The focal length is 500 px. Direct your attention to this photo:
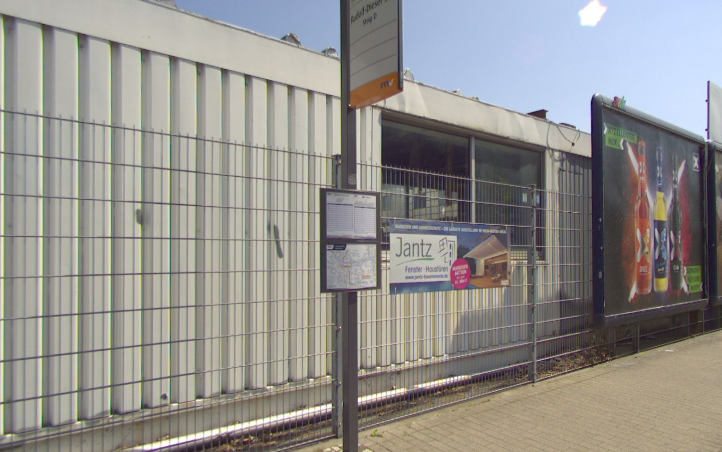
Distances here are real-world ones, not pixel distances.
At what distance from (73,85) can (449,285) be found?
315 cm

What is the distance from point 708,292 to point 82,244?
9.91 m

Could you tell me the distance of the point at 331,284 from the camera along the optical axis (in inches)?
129

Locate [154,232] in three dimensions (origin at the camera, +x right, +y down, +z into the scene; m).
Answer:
(-1.41, 0.04, 3.52)

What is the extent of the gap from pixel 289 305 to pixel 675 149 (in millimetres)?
6533

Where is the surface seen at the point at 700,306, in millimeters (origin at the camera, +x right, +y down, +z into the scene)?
(5512, 1256, 7691)

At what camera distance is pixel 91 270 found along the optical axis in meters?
3.29

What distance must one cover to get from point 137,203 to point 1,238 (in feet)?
2.48

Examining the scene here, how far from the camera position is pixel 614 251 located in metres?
6.22

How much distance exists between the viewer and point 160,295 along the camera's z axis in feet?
11.6

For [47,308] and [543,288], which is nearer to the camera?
[47,308]

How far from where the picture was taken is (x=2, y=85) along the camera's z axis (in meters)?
3.09

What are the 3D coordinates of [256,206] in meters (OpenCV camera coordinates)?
(-0.80, -0.14, 3.95)

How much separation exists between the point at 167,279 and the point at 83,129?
1062 millimetres

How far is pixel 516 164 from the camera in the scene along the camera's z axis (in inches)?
358

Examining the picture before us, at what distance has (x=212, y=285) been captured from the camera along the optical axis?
3.62 metres

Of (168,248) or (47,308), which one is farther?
(168,248)

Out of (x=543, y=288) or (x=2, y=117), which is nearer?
(x=2, y=117)

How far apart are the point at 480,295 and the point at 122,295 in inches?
142

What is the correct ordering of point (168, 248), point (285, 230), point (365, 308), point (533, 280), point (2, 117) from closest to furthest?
1. point (2, 117)
2. point (168, 248)
3. point (285, 230)
4. point (365, 308)
5. point (533, 280)

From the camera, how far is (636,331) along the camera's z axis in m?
6.67

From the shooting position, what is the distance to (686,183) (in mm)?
7615

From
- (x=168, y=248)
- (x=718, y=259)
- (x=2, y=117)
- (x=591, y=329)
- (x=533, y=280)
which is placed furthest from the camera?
(x=718, y=259)
